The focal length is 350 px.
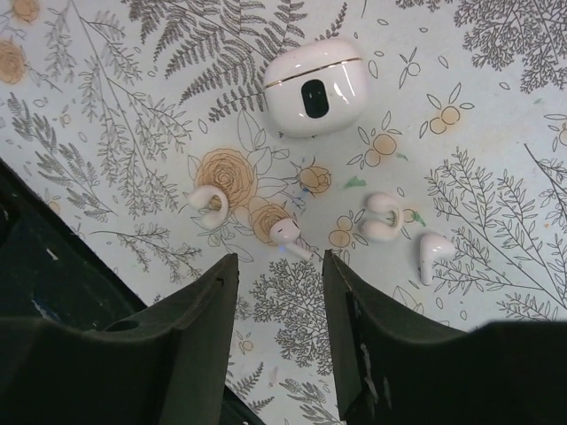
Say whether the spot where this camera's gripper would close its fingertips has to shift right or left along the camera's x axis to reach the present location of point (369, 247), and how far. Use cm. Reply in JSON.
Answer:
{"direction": "right", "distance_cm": 5.3}

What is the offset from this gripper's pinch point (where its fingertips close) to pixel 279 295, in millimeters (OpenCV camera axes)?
(-1, 33, 81)

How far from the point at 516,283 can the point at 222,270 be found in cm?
17.2

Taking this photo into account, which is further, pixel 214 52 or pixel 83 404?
pixel 214 52

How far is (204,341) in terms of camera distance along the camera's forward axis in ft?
0.265

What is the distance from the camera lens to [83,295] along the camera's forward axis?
26.9 centimetres

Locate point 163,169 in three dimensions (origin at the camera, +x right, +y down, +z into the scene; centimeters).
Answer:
(-7.9, -3.1, 22.9)

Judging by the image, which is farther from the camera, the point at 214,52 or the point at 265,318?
the point at 265,318

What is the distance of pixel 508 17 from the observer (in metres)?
0.170

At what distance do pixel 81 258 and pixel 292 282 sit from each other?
0.541ft

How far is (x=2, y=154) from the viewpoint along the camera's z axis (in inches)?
10.04

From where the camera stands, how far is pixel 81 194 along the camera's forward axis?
0.811 feet

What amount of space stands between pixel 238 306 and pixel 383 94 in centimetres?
16.2

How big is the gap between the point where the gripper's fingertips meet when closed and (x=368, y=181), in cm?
8.3

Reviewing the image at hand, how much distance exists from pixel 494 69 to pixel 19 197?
0.327 meters

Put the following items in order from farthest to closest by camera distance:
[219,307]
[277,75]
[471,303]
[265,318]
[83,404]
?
[265,318] > [471,303] > [277,75] > [219,307] > [83,404]

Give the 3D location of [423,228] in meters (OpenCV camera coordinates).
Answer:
(0.081, 0.007, 0.201)

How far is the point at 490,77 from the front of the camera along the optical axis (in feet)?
0.581

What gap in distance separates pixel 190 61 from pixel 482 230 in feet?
0.647

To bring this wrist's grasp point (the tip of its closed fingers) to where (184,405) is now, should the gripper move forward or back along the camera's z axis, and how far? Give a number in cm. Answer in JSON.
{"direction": "back", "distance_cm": 8.0}

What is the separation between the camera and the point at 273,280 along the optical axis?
22.9cm

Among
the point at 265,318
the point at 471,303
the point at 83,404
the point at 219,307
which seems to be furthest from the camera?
the point at 265,318

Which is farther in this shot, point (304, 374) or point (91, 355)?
point (304, 374)

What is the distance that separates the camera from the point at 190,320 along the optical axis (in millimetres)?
77

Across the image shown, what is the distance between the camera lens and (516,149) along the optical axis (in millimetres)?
181

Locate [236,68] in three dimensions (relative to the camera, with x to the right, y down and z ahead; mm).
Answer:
(-28, -87, 204)

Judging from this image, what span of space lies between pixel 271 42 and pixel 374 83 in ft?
0.206
